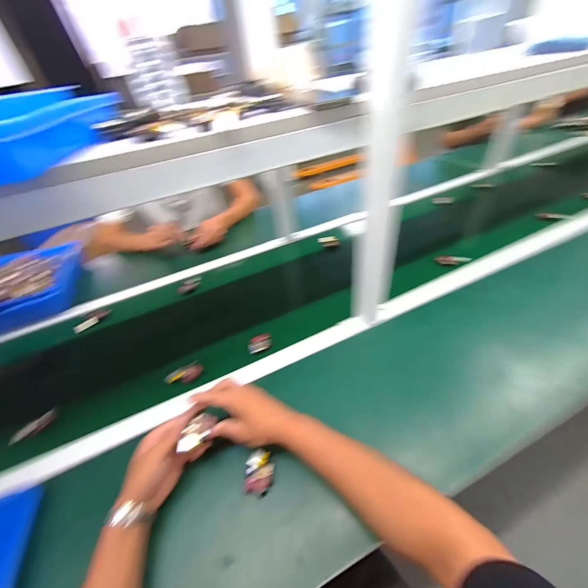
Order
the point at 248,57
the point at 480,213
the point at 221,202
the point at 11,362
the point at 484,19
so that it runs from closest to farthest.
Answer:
the point at 484,19 < the point at 248,57 < the point at 11,362 < the point at 480,213 < the point at 221,202

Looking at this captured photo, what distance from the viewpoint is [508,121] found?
103.5cm

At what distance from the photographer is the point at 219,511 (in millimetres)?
381

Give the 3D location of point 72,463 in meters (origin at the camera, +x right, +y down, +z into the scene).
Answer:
(-0.362, 0.277, 0.449)

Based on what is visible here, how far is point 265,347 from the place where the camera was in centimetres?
58.1

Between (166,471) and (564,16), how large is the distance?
160.8cm

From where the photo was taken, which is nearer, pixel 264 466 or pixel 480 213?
pixel 264 466

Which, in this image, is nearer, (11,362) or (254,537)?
(254,537)

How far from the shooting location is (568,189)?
111.3 centimetres

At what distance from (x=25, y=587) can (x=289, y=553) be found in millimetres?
331

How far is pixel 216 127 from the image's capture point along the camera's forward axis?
32.4 cm

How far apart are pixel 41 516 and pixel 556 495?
1.256 m

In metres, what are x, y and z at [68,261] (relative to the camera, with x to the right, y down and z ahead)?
(-0.743, -0.108, 0.905)

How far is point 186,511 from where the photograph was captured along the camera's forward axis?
0.381 metres

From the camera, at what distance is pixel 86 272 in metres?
0.968

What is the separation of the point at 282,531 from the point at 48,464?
15.36 inches

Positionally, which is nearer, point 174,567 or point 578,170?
point 174,567

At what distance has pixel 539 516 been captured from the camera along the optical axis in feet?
2.781

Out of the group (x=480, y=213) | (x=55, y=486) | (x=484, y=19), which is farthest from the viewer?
(x=480, y=213)

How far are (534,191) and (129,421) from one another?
1.702 metres

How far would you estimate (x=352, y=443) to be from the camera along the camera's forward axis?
0.372 meters

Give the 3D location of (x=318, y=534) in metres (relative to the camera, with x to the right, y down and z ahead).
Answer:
(0.033, 0.316, 0.361)

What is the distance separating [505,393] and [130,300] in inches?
37.84
